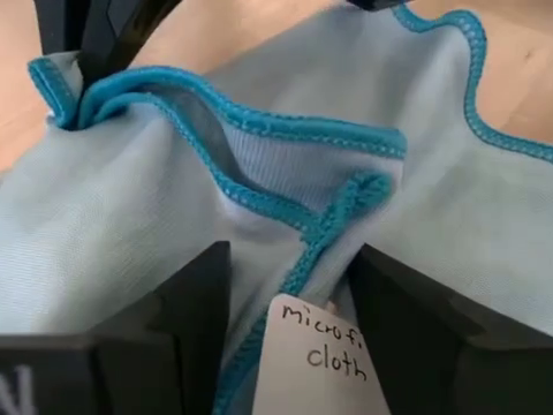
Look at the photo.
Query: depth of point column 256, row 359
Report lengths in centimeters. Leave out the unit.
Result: 10
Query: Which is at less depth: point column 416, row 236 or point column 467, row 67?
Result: point column 416, row 236
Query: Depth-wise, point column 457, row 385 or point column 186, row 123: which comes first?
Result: point column 457, row 385
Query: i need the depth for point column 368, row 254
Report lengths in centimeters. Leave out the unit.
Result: 10
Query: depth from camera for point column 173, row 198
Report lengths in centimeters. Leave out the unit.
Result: 11
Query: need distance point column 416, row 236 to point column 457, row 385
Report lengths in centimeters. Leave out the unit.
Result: 6
